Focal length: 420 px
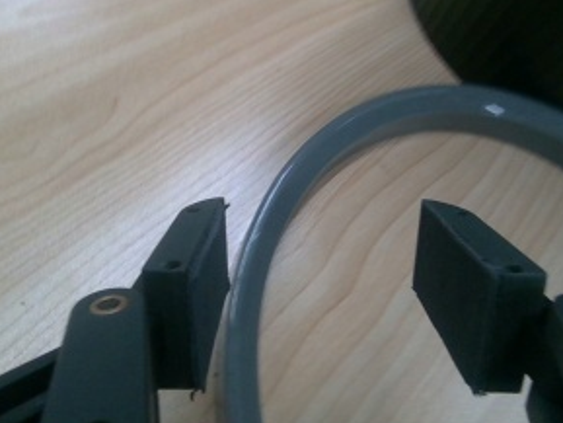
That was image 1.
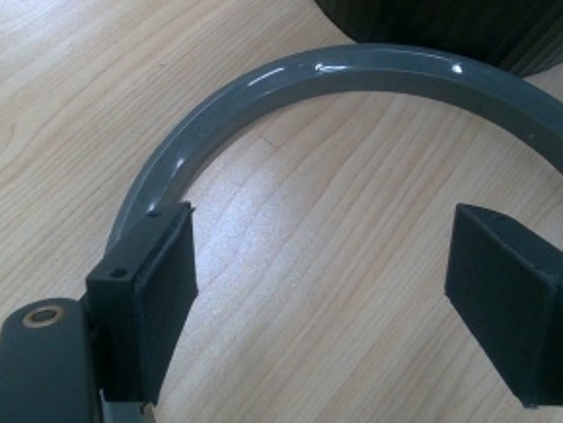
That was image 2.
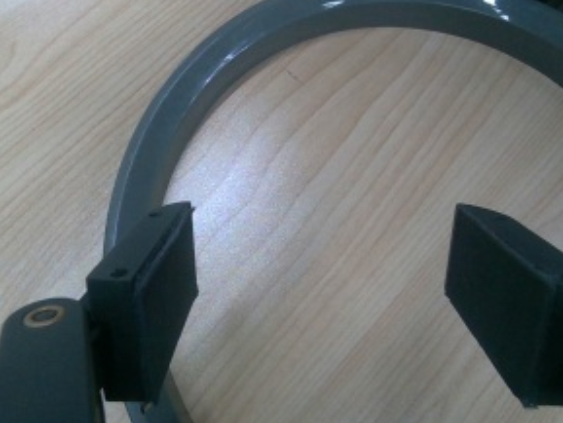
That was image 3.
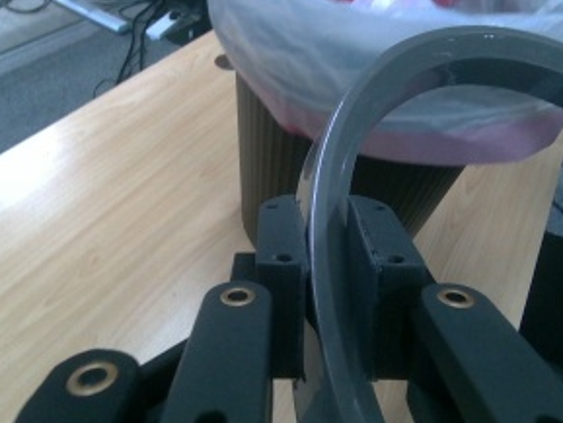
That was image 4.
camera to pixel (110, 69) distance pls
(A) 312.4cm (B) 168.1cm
B
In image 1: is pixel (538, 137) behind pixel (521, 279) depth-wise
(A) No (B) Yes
B
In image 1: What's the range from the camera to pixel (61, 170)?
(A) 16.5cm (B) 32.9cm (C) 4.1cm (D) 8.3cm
A
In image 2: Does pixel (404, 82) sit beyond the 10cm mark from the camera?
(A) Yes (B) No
A
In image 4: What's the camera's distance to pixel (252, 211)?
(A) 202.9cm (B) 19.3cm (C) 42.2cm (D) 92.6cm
C
